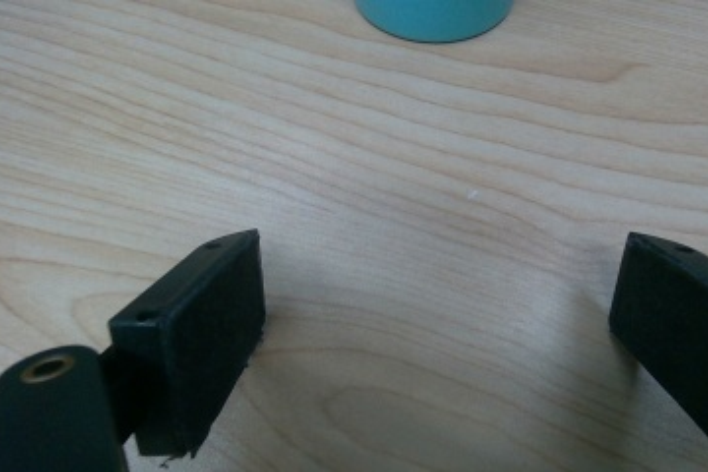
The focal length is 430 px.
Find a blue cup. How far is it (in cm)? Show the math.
Location: (419, 20)
Edge pixels: (368, 21), (500, 21)
Size in the image = 500 − 368 = 132 px
Physical size ≈ 4.4 cm
Depth = focal length × physical size / size in the image = 430 × 4.4 / 132 = 14.3 cm
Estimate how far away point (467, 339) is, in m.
0.097
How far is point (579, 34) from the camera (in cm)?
14.4
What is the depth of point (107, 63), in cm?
14.1
